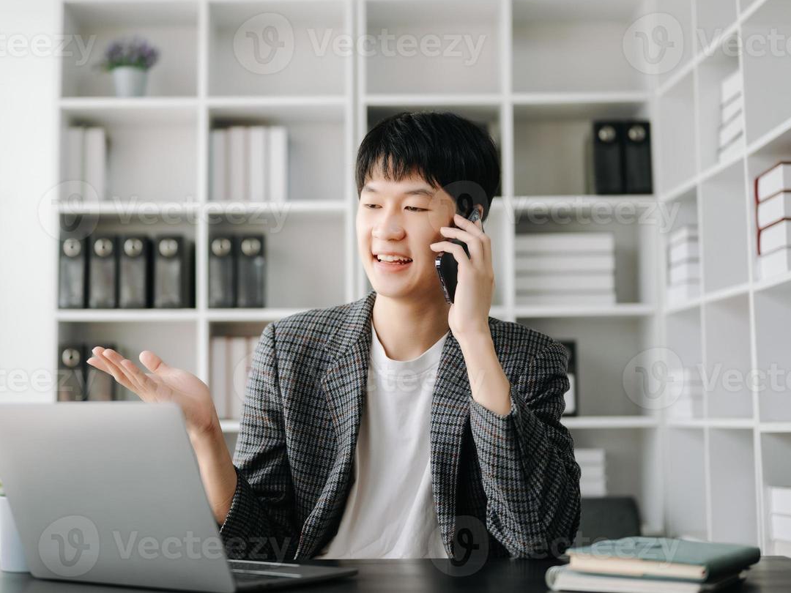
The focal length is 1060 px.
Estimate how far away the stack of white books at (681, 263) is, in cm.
316.2
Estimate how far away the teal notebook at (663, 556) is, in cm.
104.9
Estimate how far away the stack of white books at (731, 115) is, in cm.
288.1
